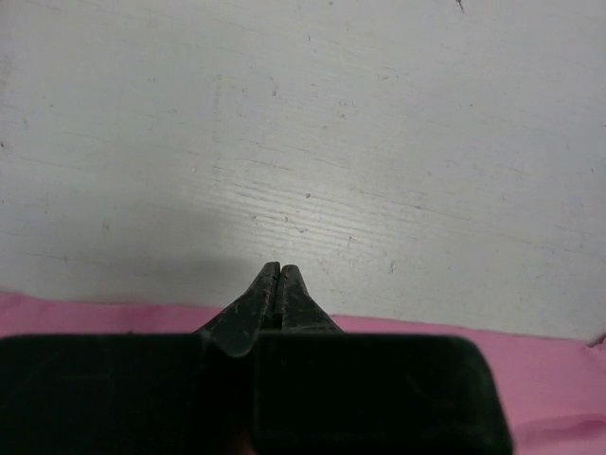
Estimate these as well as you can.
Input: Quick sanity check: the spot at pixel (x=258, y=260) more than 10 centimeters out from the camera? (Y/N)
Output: Y
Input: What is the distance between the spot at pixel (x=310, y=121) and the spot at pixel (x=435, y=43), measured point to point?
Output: 10.1 centimeters
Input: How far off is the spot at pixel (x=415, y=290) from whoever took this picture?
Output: 23.5 centimeters
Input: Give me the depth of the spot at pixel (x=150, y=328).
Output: 20.2 centimeters
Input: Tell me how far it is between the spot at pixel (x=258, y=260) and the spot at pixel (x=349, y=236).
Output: 5.7 centimeters
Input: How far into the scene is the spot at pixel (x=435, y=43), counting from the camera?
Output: 23.8 centimeters
